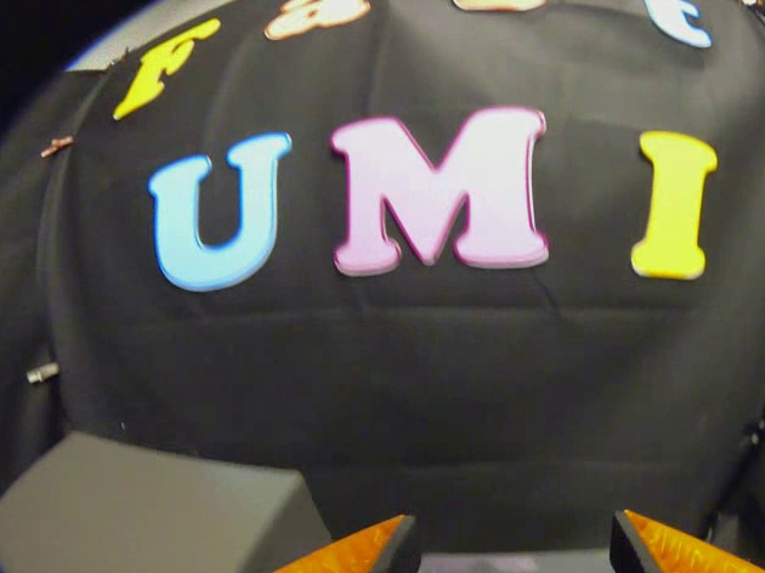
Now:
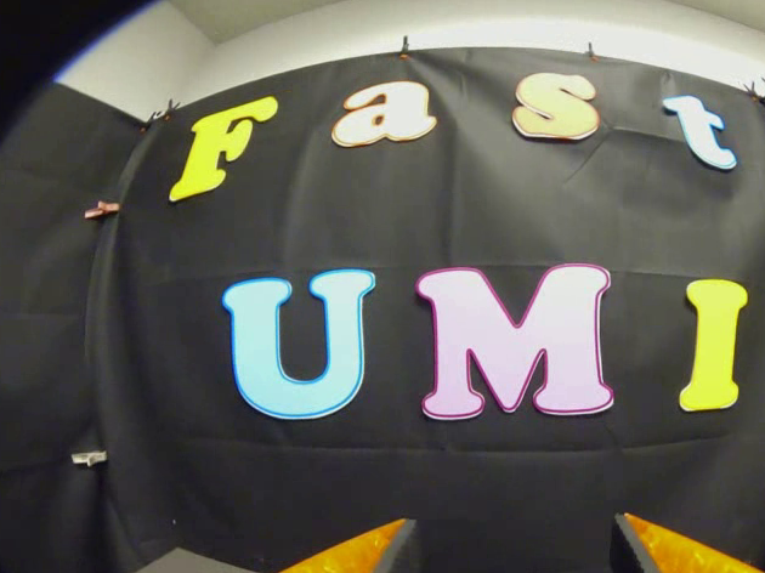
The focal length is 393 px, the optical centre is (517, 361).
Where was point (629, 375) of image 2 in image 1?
[569, 228]
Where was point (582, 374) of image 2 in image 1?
[510, 219]
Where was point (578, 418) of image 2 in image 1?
[508, 272]
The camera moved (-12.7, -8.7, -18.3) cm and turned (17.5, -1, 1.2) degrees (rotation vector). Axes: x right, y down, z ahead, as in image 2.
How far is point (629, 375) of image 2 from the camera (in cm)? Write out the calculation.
Same point in image 1: (569, 228)
Lens distortion: too large to triangulate
Depth by eye ≈ 70.2 cm
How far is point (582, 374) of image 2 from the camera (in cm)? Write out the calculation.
Same point in image 1: (510, 219)
Lens distortion: too large to triangulate
Depth by eye ≈ 69.8 cm
